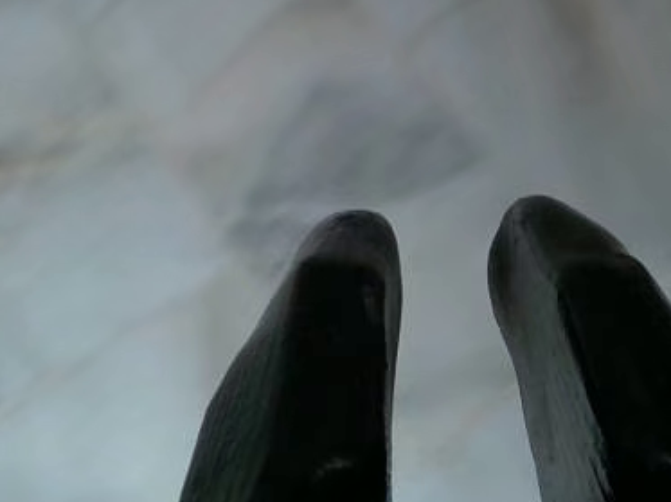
farther from lens, point [220, 92] or point [517, 238]	point [220, 92]
nearer the camera, point [78, 2] or point [621, 276]	point [621, 276]
depth to point [598, 125] (millimetres)	739
camera depth of point [256, 47] (millimetres)	795
